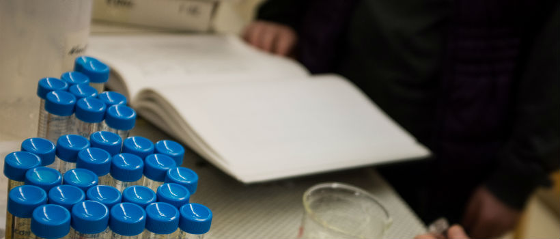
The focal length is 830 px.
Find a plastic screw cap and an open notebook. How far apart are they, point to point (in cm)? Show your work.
Plastic screw cap: at (25, 200), depth ≈ 62.6 cm
Open notebook: at (251, 108), depth ≈ 101.6 cm
Difference in the image plane ≈ 17.5 cm
Depth difference = 101.6 − 62.6 = 39.0 cm
Straight-line distance = √(difference in the image plane² + depth difference²) = √(17.5² + 39.0²) = 42.7 cm
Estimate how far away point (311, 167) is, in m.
0.93
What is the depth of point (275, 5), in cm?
145.3
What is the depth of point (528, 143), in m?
1.19
